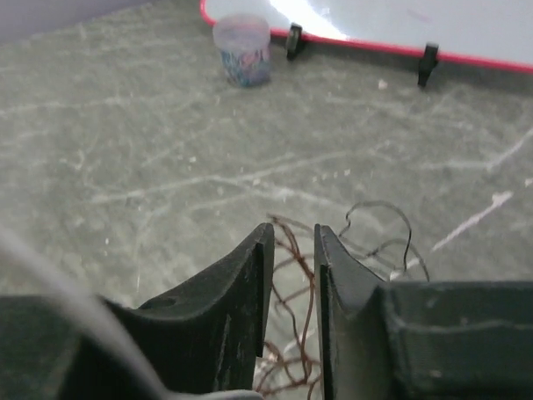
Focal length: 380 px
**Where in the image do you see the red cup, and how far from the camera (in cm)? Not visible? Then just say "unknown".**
unknown

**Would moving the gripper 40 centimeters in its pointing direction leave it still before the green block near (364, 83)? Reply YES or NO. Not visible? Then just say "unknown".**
unknown

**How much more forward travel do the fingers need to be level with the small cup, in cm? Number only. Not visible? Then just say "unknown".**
27

